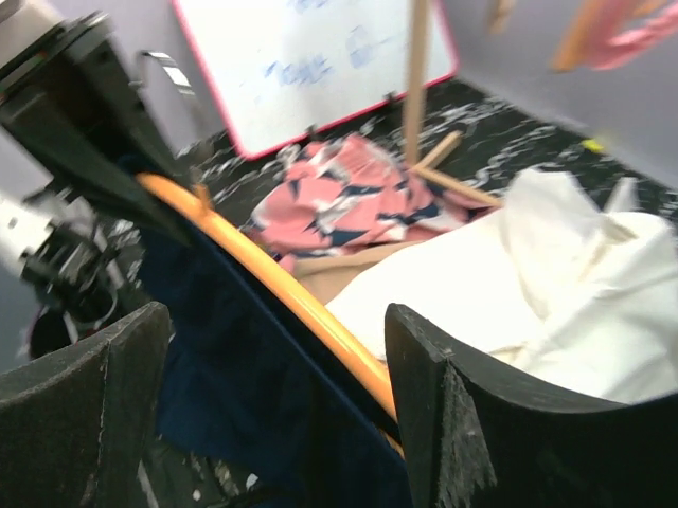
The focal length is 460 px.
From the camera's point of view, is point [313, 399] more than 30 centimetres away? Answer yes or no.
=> No.
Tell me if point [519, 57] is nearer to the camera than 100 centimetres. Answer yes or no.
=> Yes.
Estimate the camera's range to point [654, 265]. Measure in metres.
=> Close to 0.454 metres.
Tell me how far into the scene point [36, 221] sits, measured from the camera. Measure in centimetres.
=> Estimated at 49.0 centimetres.
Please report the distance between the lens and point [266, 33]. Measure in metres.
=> Looks like 0.740 metres.
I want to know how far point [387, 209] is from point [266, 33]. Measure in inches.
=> ~14.5 inches
